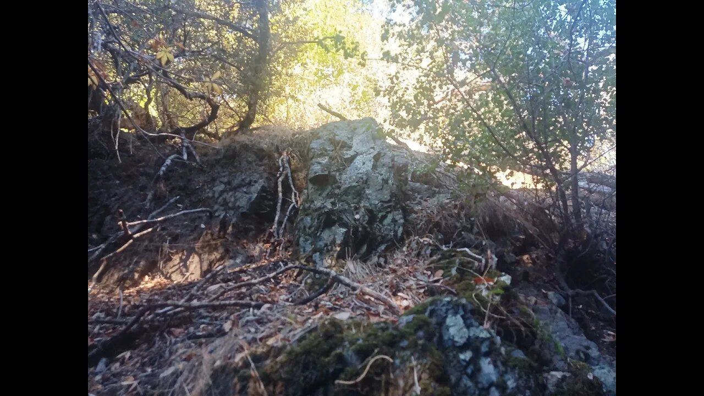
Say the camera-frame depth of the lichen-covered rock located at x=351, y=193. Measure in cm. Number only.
323.9
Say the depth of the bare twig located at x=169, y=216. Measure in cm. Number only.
320.1
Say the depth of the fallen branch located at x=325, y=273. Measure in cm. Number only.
283.9
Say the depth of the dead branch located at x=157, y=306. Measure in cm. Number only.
257.4
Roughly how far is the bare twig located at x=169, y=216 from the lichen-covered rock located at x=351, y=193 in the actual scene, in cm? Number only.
133.7
